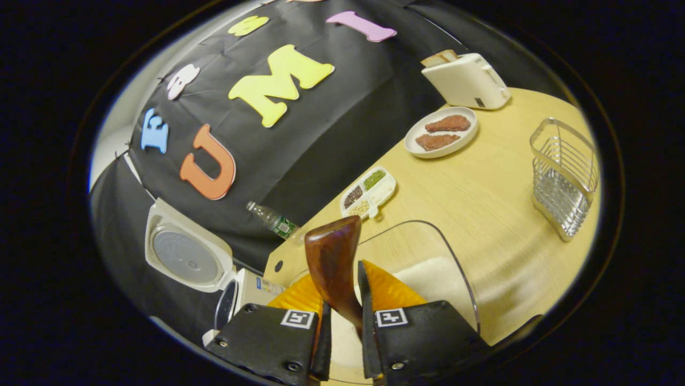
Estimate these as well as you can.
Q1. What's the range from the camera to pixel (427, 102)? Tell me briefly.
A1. Pixel (427, 102) has a depth from the camera of 51.1 centimetres.

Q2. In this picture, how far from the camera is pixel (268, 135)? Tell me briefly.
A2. The z-distance from the camera to pixel (268, 135) is 54.7 centimetres.

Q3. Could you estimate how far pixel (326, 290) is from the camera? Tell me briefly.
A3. The camera depth at pixel (326, 290) is 8.0 centimetres.

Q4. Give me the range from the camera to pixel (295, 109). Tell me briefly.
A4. Measured from the camera, pixel (295, 109) is 51.9 centimetres away.

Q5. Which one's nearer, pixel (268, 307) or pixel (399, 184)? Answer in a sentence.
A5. For pixel (268, 307) versus pixel (399, 184), closer to the camera is pixel (268, 307).

